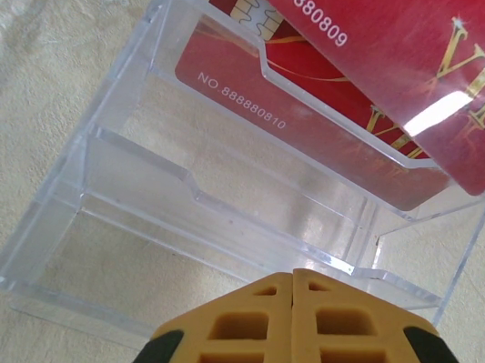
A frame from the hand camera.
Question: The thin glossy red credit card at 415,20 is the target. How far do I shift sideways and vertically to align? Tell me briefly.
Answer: Move the gripper 26 millimeters right and 65 millimeters up.

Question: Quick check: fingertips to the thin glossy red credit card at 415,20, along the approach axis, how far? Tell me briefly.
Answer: Something like 12 millimeters.

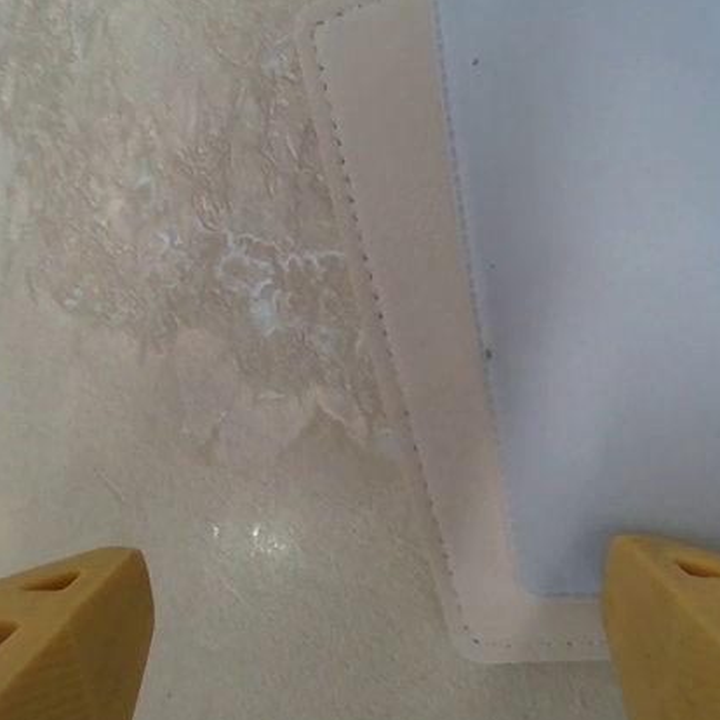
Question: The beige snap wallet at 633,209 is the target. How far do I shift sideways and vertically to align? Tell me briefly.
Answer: Move the gripper 37 millimeters right and 44 millimeters up.

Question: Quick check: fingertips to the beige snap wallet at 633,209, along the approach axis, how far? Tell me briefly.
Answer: Something like 25 millimeters.

